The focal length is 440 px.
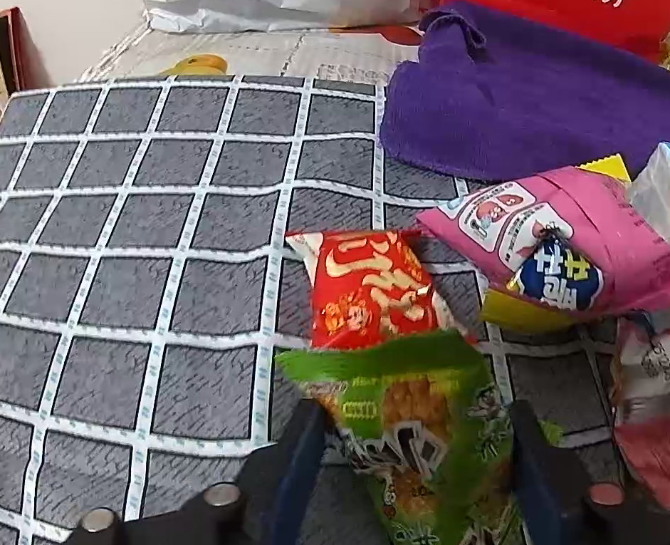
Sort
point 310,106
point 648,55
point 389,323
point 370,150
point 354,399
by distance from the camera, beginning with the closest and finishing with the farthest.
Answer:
point 354,399 → point 389,323 → point 370,150 → point 310,106 → point 648,55

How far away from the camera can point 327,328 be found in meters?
0.14

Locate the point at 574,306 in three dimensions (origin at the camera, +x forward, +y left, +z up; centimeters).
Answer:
(12.6, -7.7, -1.0)

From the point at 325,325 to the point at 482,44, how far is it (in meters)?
0.26

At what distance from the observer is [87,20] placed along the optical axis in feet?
1.48

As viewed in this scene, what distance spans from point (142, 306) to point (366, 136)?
5.42 inches

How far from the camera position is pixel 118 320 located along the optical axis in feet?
0.52

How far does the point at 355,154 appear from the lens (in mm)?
214

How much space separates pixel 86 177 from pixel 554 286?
0.740 feet

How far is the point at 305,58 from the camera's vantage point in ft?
0.96

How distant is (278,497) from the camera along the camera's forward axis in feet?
0.25

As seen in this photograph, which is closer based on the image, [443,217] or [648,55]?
[443,217]

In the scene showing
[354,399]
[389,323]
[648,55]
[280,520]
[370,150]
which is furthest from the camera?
[648,55]

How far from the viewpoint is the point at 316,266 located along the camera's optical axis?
156 millimetres

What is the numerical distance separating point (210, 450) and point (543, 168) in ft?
0.63

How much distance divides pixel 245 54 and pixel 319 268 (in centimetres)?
22.7

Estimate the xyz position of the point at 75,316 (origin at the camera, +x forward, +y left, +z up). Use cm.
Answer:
(15.7, 10.8, -1.6)

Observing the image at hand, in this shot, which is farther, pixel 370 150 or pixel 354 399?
pixel 370 150

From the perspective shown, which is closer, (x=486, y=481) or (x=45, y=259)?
(x=486, y=481)

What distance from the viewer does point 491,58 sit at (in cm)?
31.2

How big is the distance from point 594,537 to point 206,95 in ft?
0.86

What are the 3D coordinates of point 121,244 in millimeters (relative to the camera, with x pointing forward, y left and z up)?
(180, 96, 13)

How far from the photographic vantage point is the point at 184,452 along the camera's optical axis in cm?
12.8
